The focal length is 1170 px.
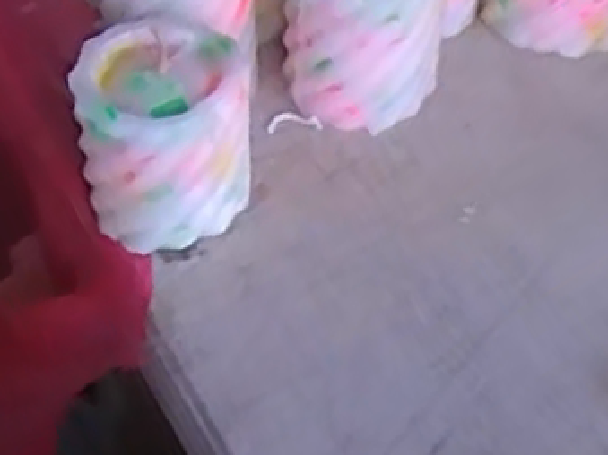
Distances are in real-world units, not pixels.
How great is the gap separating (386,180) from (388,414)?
118mm

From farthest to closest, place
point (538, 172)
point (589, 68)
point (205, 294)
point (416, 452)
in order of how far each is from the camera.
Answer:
point (589, 68) → point (538, 172) → point (205, 294) → point (416, 452)

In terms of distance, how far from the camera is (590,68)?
0.569 m

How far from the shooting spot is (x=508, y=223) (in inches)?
19.43

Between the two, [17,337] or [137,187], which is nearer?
[137,187]

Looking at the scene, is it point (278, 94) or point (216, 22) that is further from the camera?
point (278, 94)

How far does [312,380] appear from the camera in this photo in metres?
0.443

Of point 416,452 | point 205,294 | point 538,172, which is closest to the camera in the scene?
point 416,452

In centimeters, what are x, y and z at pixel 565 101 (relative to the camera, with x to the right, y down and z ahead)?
(11.8, -5.8, 55.1)

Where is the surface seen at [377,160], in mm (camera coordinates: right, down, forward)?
(32, -30, 522)

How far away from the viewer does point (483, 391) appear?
442mm

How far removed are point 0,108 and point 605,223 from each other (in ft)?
0.911

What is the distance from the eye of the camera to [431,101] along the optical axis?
54.2 cm

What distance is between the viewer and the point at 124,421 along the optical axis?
1.028 m

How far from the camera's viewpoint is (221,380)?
1.456 ft

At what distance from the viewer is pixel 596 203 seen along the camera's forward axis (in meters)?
0.502

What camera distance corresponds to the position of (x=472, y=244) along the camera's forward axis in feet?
1.601

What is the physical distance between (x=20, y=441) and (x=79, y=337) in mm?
71

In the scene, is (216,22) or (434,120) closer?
(216,22)

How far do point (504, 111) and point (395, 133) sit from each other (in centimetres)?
5.3

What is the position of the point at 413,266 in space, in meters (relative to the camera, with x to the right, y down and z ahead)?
(0.043, 0.015, 0.479)

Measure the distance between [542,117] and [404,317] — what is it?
0.443 ft

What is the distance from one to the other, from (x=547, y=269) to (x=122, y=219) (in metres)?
0.168
